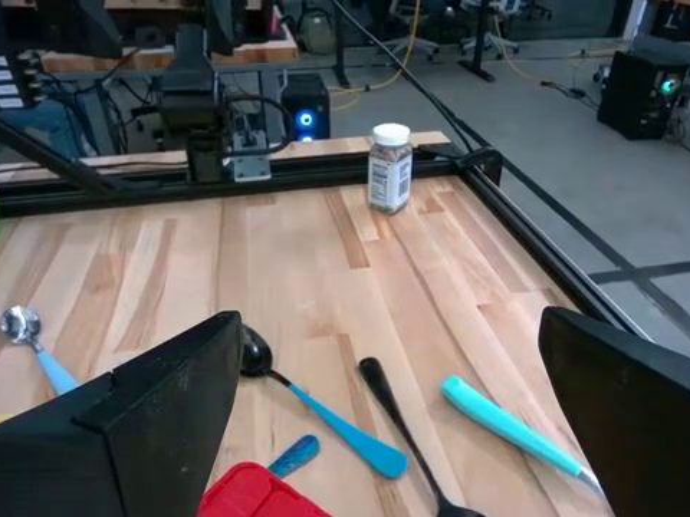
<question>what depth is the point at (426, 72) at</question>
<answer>Roughly 466.0 centimeters.</answer>
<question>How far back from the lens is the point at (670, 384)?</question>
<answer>The depth is 7.2 centimeters.</answer>
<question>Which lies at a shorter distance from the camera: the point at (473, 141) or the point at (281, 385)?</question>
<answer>That would be the point at (281, 385).</answer>
